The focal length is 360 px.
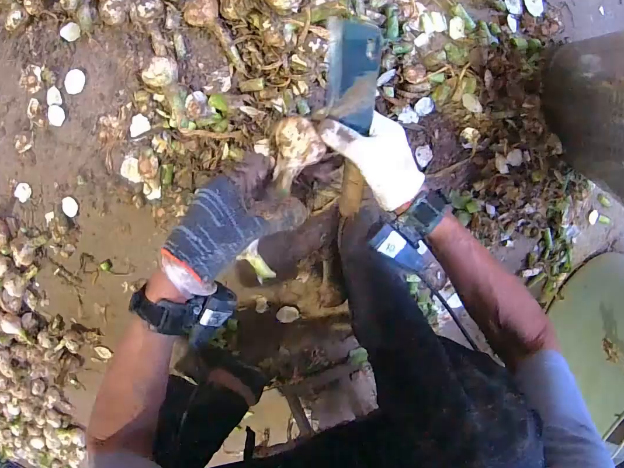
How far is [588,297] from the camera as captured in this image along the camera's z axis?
0.57m

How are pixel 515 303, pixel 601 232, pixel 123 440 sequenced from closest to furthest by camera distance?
pixel 123 440
pixel 515 303
pixel 601 232

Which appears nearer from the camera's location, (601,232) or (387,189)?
(387,189)

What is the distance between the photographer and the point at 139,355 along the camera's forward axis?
0.31 meters

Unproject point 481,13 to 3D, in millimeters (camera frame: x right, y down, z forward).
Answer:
(288, -347, 457)

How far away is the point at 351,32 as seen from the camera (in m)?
0.30

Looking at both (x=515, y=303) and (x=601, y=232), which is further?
(x=601, y=232)

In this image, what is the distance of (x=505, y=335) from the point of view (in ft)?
1.17

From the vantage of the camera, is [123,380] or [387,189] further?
[387,189]

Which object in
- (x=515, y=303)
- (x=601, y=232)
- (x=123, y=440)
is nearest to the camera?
(x=123, y=440)

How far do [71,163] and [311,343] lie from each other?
22.45 inches

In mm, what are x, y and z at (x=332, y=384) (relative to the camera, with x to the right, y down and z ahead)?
(49, 321, 723)

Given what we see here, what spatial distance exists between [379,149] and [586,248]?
65.9 cm

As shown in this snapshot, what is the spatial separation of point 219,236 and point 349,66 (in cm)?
20.2

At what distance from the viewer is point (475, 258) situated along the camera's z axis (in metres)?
0.37

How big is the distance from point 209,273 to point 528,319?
1.130ft

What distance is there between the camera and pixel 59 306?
25.71 inches

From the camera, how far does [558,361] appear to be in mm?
306

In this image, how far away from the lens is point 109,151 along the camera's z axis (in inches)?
20.45

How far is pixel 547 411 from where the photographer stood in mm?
259

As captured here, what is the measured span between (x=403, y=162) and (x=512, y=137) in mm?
291

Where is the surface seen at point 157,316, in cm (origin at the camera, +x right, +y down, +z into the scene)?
(-14.0, 7.8, 30.4)

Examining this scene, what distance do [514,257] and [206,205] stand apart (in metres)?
0.60
